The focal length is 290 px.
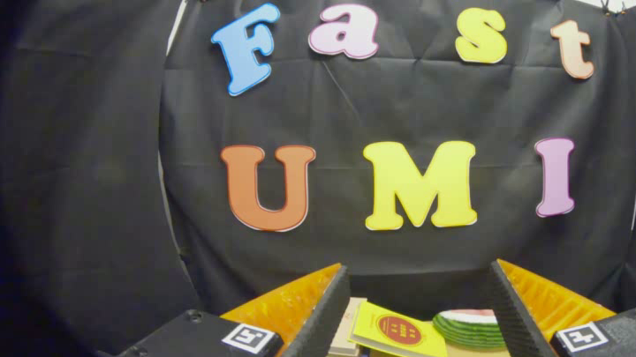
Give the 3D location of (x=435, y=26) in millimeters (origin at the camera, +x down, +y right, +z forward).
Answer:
(-585, 350, 784)

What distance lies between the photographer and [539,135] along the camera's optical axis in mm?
741

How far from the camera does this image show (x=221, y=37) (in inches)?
37.83

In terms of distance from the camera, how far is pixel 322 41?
87.9 centimetres

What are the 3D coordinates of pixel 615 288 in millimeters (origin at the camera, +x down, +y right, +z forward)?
(639, 1227, 680)

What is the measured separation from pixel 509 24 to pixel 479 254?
95.8cm

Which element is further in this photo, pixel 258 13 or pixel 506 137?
pixel 258 13

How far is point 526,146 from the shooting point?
0.755 m

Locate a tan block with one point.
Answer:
(349, 329)

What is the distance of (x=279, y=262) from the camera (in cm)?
97.8

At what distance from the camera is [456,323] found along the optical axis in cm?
62.2

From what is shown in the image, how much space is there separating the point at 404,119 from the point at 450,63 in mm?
266

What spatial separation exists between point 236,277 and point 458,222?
84.0 centimetres

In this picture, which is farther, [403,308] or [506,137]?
[403,308]

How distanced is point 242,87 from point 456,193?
32.65 inches

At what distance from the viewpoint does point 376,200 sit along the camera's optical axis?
0.889 metres

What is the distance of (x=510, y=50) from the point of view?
2.407 feet
